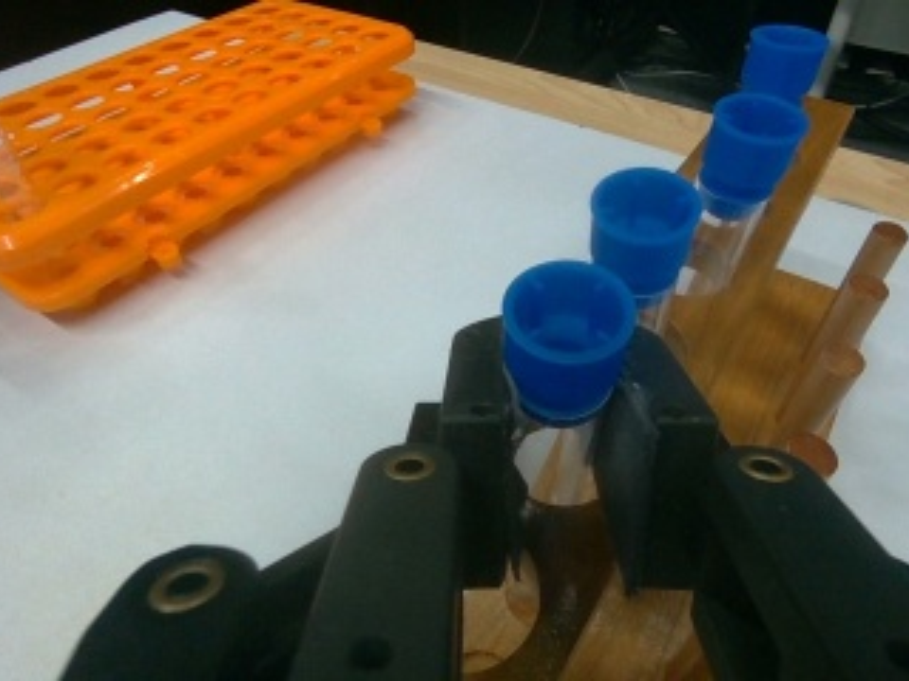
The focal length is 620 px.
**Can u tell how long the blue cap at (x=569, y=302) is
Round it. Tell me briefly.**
In real life, the blue cap at (x=569, y=302) is about 0.02 m long.

